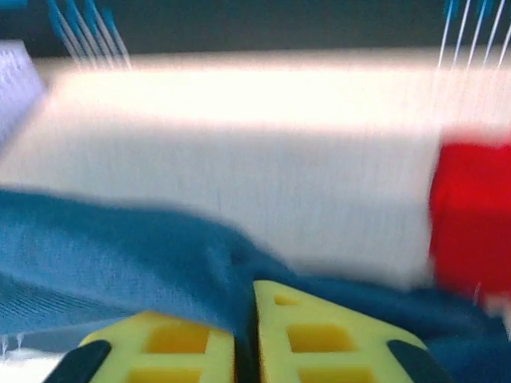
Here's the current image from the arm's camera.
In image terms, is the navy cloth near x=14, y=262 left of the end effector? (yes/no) yes
